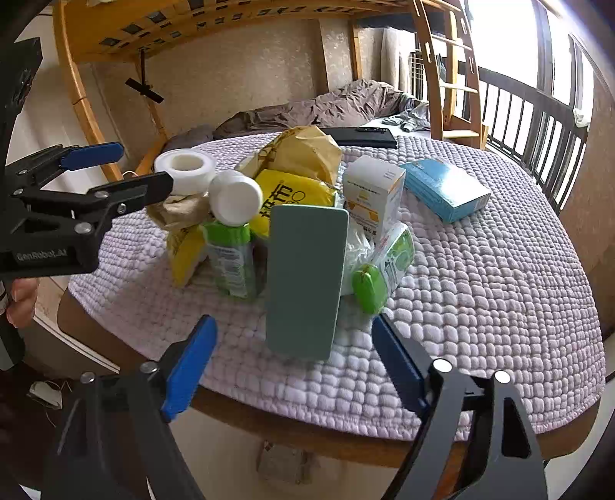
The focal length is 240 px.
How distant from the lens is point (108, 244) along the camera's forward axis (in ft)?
0.898

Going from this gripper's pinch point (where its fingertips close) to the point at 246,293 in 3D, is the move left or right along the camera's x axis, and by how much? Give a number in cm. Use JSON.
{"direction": "left", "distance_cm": 3.8}

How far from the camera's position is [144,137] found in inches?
68.89

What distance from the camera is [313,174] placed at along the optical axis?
0.596ft

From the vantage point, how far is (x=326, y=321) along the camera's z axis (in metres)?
0.129

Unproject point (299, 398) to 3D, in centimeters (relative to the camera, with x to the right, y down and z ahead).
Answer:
(0.2, 8.4, 12.7)

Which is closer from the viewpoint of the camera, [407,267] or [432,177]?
[407,267]

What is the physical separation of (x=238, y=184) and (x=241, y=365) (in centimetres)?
11.7

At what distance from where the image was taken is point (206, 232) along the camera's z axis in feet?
0.509

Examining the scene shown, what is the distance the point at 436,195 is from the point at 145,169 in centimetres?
159.6

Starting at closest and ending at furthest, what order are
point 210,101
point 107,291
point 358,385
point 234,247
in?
point 358,385, point 234,247, point 107,291, point 210,101

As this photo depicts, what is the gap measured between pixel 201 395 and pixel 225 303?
7.6 cm

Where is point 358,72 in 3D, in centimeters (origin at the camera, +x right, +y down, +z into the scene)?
(63.8, -192.2, 181.6)

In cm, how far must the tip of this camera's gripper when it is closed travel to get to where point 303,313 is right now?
0.7

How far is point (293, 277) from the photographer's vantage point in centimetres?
12.7

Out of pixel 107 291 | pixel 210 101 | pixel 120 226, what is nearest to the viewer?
pixel 107 291

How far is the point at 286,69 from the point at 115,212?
8.400ft

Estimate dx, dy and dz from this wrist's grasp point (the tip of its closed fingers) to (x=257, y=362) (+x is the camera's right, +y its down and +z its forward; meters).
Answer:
(-0.027, 0.032, 0.018)

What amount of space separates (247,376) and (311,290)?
0.074 m

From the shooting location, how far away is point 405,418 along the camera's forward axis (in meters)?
0.108

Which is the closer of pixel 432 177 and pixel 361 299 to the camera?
pixel 361 299

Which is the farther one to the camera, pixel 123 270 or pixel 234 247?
pixel 123 270

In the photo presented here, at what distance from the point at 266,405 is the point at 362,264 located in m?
0.109

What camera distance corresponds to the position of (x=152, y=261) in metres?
0.229

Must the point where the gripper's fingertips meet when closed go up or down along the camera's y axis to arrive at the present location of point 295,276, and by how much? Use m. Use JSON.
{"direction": "up", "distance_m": 0.028}

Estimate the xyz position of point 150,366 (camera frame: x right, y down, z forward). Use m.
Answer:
(-0.052, 0.038, 0.066)

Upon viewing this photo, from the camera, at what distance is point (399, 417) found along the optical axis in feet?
0.359
